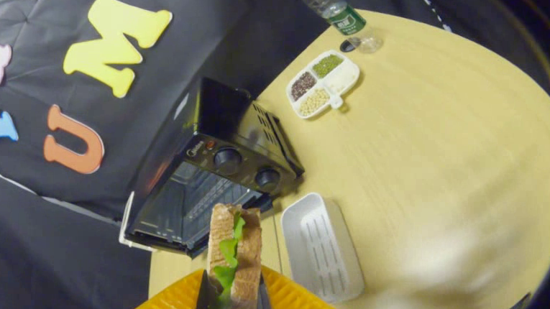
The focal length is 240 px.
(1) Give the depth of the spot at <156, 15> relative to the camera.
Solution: 19.3 in
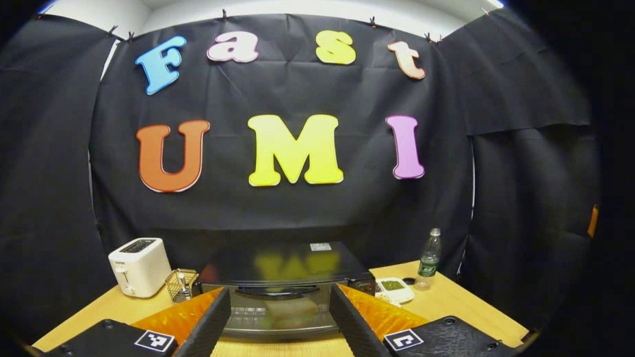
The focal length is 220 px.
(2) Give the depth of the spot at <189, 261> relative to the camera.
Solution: 24.5 in
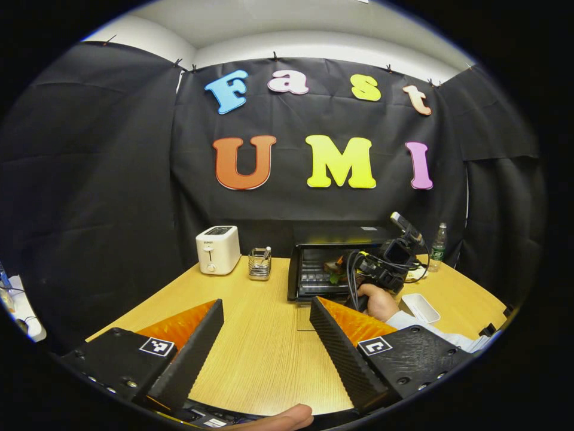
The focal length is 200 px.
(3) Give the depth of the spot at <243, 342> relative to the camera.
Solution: 11.5 in
